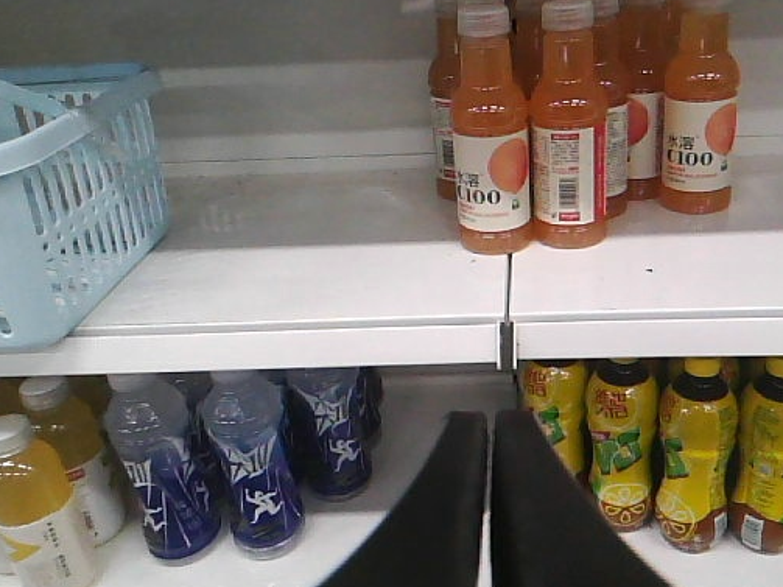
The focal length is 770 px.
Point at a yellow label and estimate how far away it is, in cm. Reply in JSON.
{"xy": [621, 411], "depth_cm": 69.4}
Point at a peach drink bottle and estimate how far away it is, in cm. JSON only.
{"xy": [570, 105], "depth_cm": 60.5}
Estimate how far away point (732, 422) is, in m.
0.675
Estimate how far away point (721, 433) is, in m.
0.671
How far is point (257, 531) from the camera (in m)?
0.743
